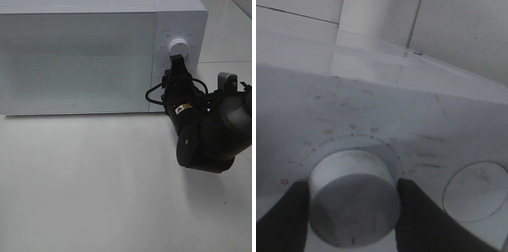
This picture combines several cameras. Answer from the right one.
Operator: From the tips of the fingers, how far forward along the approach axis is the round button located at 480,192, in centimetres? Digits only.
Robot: 1.7
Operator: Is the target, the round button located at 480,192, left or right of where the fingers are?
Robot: right
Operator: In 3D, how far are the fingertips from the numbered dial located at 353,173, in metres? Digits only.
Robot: 0.022
